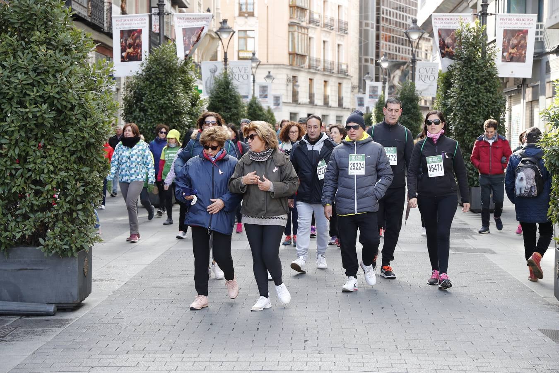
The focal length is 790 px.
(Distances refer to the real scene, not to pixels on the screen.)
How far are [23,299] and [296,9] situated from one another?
68247 mm

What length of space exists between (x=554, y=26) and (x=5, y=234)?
18.7 meters

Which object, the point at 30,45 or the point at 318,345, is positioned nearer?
the point at 318,345

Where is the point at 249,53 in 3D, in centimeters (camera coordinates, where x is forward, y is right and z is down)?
(7188, -269, -1205)

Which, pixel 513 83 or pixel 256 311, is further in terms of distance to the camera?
pixel 513 83

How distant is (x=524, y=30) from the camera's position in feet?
62.0

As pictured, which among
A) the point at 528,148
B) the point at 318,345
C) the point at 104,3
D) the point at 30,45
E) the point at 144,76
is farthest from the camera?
the point at 104,3

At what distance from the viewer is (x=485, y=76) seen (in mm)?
18547

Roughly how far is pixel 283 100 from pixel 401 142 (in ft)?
204

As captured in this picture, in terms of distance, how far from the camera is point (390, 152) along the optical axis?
30.3 feet

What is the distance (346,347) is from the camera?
5.94 meters

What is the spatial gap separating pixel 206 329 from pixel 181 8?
137 feet

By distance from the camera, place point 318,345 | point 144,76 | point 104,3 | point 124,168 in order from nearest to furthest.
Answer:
point 318,345 < point 124,168 < point 144,76 < point 104,3

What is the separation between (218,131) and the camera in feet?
24.2

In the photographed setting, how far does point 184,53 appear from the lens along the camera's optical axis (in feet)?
67.4

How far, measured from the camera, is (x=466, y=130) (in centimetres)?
1841

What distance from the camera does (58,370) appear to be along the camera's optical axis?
5367mm

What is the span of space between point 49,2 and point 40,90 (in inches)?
34.3

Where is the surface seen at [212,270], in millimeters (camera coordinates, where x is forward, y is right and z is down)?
(9258, -787, 986)

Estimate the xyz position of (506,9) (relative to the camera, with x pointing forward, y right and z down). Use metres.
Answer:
(29.48, 8.45, -6.58)

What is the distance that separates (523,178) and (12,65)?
5.62 meters

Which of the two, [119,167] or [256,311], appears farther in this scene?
[119,167]

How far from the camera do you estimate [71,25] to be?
24.1ft
